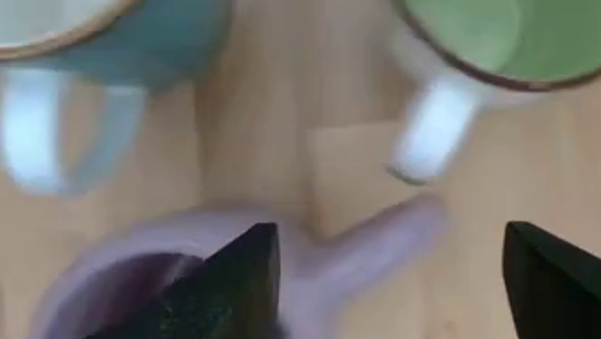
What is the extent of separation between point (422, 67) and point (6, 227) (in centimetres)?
19.7

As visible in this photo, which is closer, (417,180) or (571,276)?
(571,276)

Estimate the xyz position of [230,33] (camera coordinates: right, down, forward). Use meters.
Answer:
(-0.031, -0.061, 0.266)

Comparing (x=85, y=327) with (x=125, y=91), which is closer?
(x=85, y=327)

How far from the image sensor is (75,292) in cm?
16.2

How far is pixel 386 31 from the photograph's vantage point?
26.3 centimetres

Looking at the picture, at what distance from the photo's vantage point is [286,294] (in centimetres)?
15.9

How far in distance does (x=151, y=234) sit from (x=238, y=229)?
23 millimetres

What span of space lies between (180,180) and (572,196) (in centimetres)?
17.6

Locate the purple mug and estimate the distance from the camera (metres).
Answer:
(306, 289), 0.160 metres

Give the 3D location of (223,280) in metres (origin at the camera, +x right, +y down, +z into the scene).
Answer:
(-0.010, 0.015, 0.082)

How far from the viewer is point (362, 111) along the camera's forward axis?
26.2 centimetres

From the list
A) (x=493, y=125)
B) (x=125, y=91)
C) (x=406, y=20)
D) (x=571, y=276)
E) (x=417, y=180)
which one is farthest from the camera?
(x=493, y=125)

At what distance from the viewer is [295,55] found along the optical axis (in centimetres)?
26.5

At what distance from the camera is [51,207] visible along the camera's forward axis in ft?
0.879

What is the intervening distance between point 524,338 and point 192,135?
0.194 meters

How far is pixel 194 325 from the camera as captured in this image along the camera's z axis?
69 mm

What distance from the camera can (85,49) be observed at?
0.159 metres
